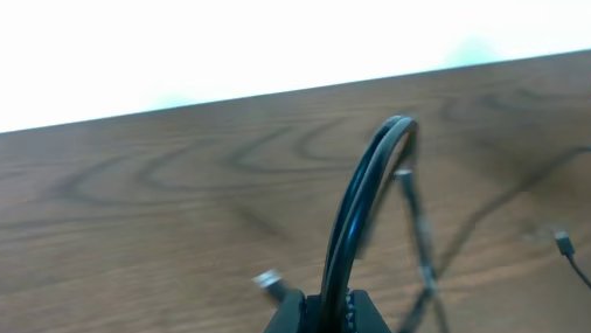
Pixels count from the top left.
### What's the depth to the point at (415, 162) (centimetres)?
The depth is 53 cm.

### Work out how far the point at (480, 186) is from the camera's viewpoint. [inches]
21 in or so.

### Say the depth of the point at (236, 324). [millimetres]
The depth is 408 mm.

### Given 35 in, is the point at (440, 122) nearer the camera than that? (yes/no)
Yes

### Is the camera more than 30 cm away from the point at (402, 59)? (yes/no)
Yes

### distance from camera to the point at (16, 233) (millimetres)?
The camera is 442 mm from the point at (16, 233).

